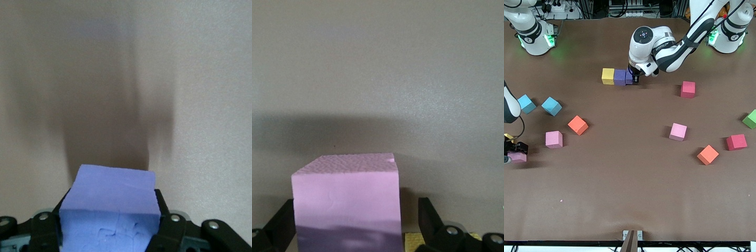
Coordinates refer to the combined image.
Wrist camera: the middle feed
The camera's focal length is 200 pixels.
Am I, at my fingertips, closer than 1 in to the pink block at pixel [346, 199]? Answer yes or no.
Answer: No
